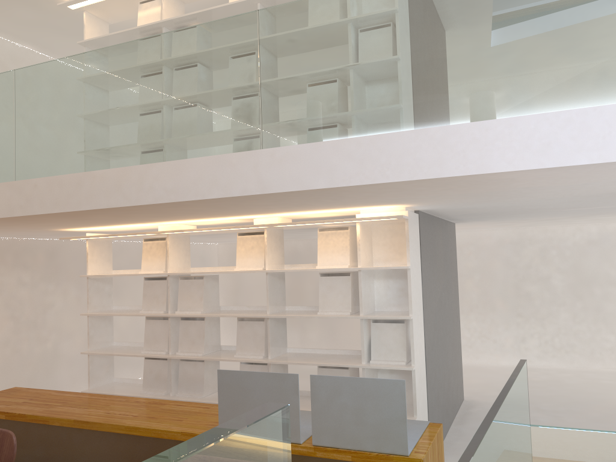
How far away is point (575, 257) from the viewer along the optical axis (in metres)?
6.86

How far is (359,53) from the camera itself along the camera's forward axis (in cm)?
257

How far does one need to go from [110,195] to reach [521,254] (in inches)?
226

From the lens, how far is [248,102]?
9.20 feet

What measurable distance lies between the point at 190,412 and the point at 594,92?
2684 millimetres

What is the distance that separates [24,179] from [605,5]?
10.9 ft

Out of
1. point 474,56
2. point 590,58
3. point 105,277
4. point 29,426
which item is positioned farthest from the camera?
point 105,277

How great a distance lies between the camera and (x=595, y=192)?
122 inches

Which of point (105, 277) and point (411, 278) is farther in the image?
point (105, 277)

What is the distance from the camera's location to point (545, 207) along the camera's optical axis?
4.04 meters

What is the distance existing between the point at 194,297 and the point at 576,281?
506 centimetres

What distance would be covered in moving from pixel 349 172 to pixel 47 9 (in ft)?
13.1

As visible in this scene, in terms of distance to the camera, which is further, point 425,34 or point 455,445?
point 455,445

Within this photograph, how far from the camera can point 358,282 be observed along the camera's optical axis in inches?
154

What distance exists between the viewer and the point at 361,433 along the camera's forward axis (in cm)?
244

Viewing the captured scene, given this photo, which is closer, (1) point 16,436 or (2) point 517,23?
(2) point 517,23

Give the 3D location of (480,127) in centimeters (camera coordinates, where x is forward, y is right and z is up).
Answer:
(223, 72, 43)

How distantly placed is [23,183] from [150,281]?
4.78 ft

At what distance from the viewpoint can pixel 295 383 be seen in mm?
2574

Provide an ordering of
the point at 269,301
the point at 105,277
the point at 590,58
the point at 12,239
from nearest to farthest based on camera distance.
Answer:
the point at 590,58
the point at 269,301
the point at 105,277
the point at 12,239

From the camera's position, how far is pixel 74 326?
20.2ft

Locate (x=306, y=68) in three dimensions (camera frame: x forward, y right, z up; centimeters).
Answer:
(268, -1, 81)

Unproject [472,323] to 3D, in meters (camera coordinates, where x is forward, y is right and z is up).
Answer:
(7.33, 2.26, -1.28)
